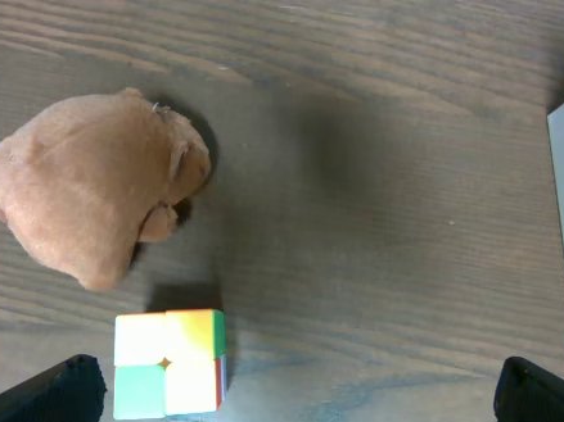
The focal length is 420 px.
Can I get the width of the brown plush toy located at (89, 175)? In meters, please. Leave out the unit.
0.100
Not the pixel distance, the real one: how far is the brown plush toy located at (89, 175) from the small coloured puzzle cube located at (168, 348)? In meters, please. Leave out the unit.
0.090
